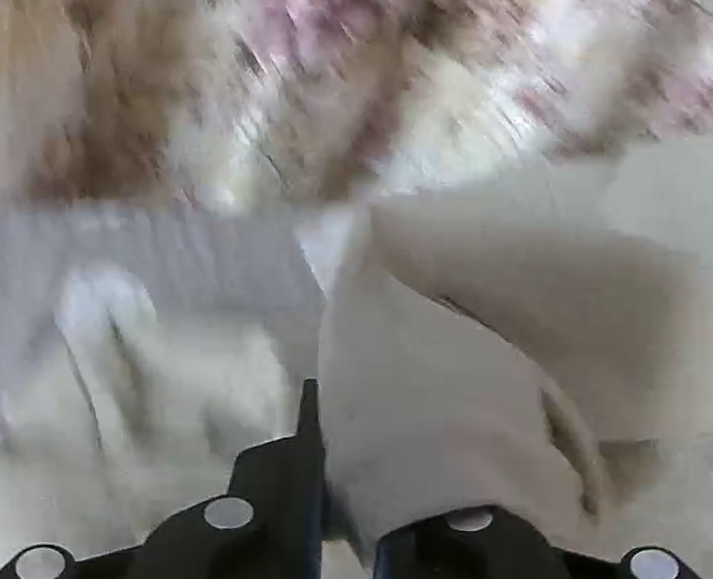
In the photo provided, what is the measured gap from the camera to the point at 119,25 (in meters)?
0.381

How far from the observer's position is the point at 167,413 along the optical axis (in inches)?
11.71

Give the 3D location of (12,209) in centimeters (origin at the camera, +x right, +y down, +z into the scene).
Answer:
(-22.2, -4.9, 34.4)

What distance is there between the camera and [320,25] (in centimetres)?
38.5

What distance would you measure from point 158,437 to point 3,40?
22.5 cm

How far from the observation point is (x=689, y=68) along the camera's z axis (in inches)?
21.38

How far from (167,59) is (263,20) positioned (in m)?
0.094

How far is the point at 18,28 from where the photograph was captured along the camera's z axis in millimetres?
265

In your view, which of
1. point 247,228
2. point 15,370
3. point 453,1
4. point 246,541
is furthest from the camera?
point 453,1

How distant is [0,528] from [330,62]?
0.358 m

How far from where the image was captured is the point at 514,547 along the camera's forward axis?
74 millimetres

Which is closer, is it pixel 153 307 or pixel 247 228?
pixel 153 307

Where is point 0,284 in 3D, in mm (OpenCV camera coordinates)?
(-205, 0, 308)

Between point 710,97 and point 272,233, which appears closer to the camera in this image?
point 272,233

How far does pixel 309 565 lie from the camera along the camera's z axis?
0.076 meters

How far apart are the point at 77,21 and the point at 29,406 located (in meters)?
0.226

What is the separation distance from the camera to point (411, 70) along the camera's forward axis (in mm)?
531
